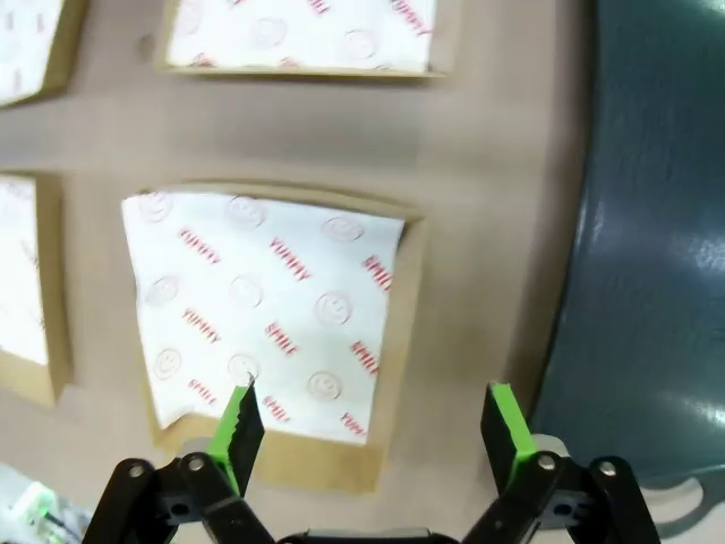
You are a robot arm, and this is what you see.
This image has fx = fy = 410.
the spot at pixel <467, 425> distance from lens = 0.214 metres.
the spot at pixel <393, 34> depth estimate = 0.166 metres.
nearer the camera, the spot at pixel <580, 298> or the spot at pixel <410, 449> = The spot at pixel <580, 298>.
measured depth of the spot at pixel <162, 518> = 0.090 metres.
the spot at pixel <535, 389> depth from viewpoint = 0.201 metres.
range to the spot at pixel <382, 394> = 0.213 metres.
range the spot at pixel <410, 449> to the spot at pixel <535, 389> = 0.077 metres.
